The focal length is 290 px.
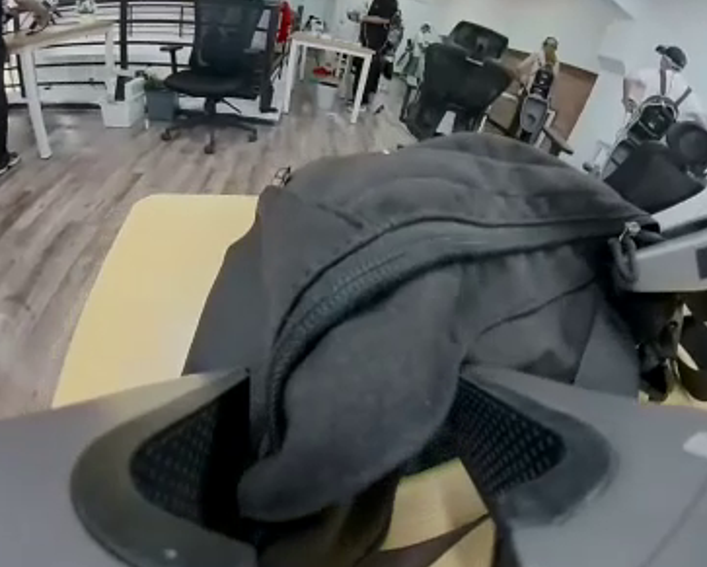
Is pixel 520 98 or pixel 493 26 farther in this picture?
pixel 493 26

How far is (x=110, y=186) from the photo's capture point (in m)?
1.251

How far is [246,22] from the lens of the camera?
56.73 inches

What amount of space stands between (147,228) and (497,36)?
1.703 metres

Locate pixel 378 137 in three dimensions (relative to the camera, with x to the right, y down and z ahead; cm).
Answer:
(23.9, -137.3, 252.7)

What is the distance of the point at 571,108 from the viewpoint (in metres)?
2.952

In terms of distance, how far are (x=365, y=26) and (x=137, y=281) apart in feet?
11.221

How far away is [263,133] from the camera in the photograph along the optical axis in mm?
2026

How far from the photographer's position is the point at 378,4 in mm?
2154

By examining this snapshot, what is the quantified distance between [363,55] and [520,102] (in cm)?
225.4

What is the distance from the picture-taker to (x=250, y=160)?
1.707 meters

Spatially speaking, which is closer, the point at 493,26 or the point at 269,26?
the point at 269,26

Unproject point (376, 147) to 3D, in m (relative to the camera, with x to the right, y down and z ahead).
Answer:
(0.202, -1.179, 2.349)

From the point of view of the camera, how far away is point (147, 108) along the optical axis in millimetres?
1767

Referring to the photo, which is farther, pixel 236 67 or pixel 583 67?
pixel 583 67

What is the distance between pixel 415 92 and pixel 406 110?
14.3cm

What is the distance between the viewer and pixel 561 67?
9.430ft

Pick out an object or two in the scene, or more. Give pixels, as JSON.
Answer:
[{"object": "black backpack", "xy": [427, 248]}]
